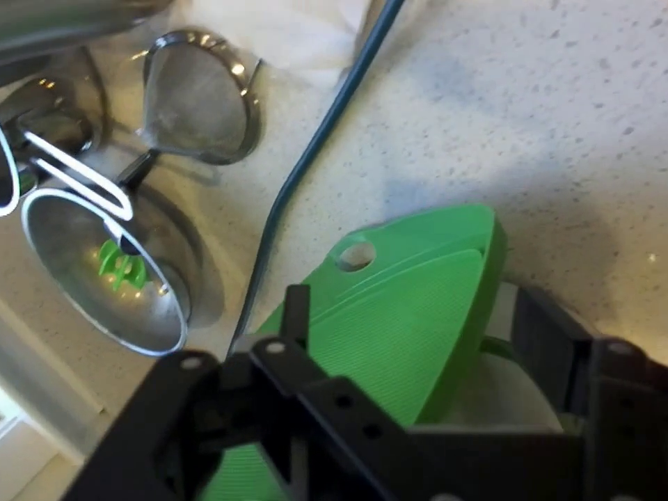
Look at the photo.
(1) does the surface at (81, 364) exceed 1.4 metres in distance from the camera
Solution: No.
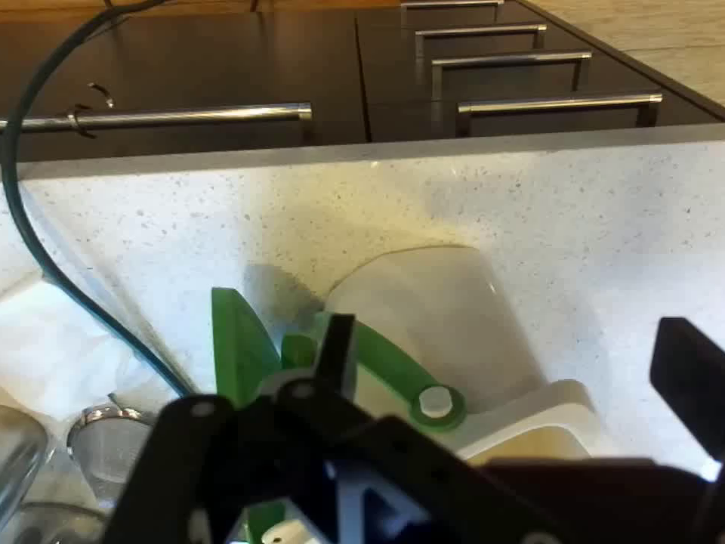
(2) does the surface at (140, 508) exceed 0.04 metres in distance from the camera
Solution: Yes.
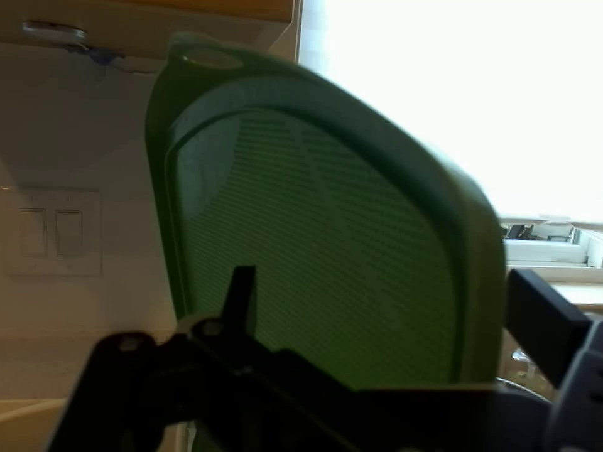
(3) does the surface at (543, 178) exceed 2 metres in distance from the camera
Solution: No.
